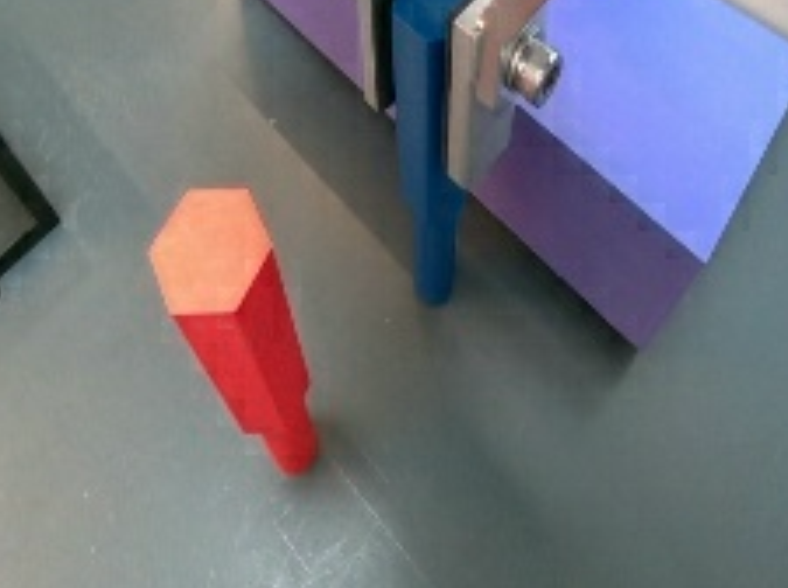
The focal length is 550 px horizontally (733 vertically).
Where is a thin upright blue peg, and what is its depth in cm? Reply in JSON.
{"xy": [432, 152], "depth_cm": 15.2}
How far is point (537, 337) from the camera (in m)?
0.201
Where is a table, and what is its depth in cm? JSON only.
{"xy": [600, 519], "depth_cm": 17.6}
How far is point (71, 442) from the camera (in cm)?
18.5
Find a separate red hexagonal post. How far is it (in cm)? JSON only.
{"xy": [239, 320], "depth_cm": 9.8}
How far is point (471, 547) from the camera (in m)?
0.173
